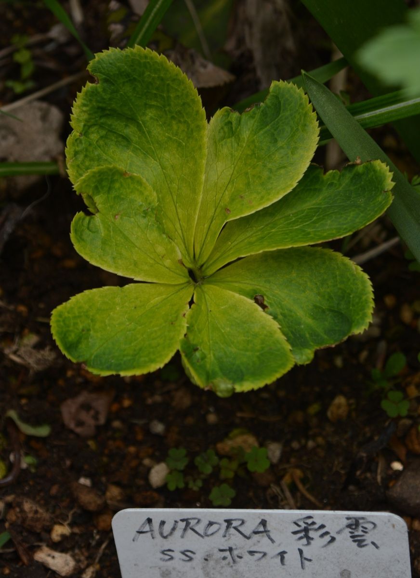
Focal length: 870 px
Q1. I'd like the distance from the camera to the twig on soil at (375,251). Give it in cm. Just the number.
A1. 30.4

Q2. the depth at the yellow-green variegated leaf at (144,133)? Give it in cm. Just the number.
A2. 25.1

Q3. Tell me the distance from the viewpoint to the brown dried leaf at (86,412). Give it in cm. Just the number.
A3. 29.7

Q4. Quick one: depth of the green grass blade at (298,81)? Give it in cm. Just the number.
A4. 27.5

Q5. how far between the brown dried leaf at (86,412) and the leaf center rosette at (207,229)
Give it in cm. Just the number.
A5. 8.3

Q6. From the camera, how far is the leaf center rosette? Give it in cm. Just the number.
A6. 25.8

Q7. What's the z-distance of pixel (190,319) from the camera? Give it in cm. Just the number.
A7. 24.5

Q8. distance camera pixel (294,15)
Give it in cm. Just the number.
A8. 32.8

